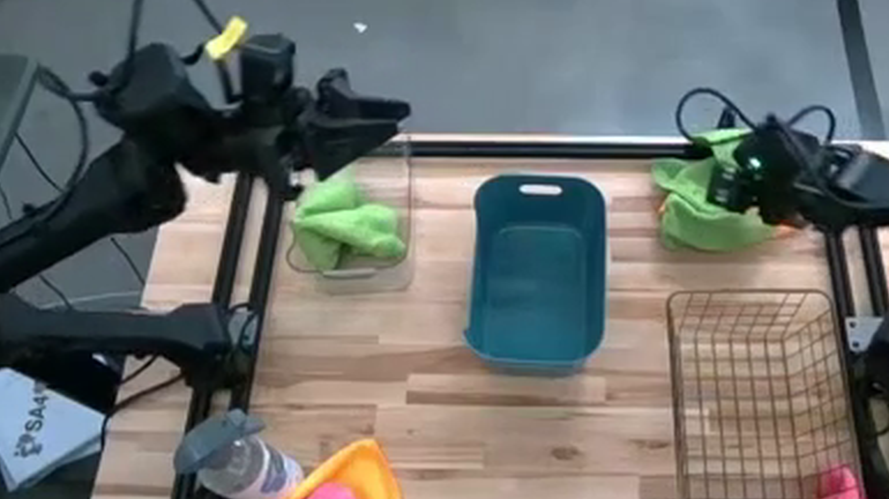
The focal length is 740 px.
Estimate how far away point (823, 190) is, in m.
0.787
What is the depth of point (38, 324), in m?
0.757
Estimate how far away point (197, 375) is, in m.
0.930
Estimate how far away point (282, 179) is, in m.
0.573
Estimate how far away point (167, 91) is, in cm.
56.9
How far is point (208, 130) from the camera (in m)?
0.637
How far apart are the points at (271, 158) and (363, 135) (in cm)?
8.3
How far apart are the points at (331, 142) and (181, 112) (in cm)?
11.8
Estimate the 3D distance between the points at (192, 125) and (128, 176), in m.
0.087
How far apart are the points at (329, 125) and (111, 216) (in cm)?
21.3
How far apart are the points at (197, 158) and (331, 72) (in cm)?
14.2
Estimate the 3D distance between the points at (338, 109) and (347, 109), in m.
0.009
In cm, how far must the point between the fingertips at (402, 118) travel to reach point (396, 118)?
2.4
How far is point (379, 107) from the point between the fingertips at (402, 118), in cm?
3.3
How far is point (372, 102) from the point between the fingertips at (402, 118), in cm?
3.9
